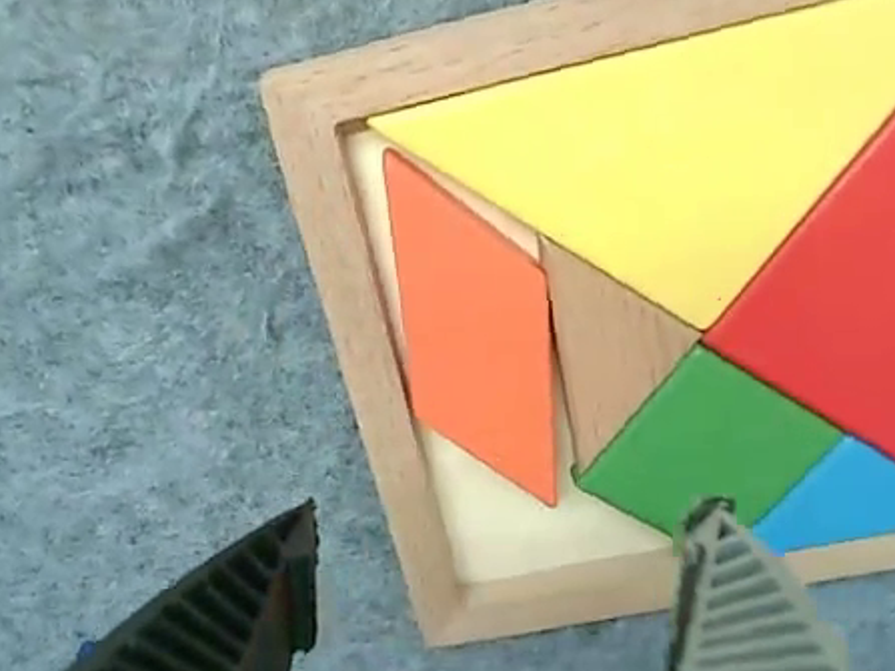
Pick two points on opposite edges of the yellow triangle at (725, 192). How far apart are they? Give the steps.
Real size ≈ 4.0 cm
Edge pixels: (687, 39), (747, 280)
Size in the image = √((747 − 687)² + (280 − 39)²) = 248 px
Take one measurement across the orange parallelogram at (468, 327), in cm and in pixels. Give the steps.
Real size ≈ 2.6 cm
Edge pixels: (402, 333), (552, 320)
Size in the image = √((552 − 402)² + (333 − 320)²) = 151 px
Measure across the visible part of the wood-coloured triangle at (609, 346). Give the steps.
Real size ≈ 2.4 cm
Edge pixels: (560, 355), (700, 332)
Size in the image = √((700 − 560)² + (355 − 332)²) = 142 px
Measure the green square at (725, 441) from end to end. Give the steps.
Real size ≈ 3.3 cm
Edge pixels: (652, 525), (772, 388)
Size in the image = √((772 − 652)² + (525 − 388)²) = 182 px
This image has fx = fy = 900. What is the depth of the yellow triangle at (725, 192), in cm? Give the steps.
Depth = focal length × real size ÷ size in the image = 900 × 4.0 ÷ 248 = 14.5 cm
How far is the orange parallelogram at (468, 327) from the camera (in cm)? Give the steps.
Depth = focal length × real size ÷ size in the image = 900 × 2.6 ÷ 151 = 15.5 cm
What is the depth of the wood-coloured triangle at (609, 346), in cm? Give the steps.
Depth = focal length × real size ÷ size in the image = 900 × 2.4 ÷ 142 = 15.2 cm
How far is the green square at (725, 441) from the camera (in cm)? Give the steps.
Depth = focal length × real size ÷ size in the image = 900 × 3.3 ÷ 182 = 16.3 cm
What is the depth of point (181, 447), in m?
0.178
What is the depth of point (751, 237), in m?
0.147
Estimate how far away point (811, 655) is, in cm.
9.0
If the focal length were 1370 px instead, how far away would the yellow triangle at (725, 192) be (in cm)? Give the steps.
Depth = focal length × real size ÷ size in the image = 1370 × 4.0 ÷ 248 = 22.1 cm
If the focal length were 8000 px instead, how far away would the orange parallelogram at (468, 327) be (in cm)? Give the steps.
Depth = focal length × real size ÷ size in the image = 8000 × 2.6 ÷ 151 = 137.7 cm
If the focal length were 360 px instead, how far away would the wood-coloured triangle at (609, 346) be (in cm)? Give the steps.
Depth = focal length × real size ÷ size in the image = 360 × 2.4 ÷ 142 = 6.1 cm
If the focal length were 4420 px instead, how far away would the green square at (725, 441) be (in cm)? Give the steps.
Depth = focal length × real size ÷ size in the image = 4420 × 3.3 ÷ 182 = 80.1 cm
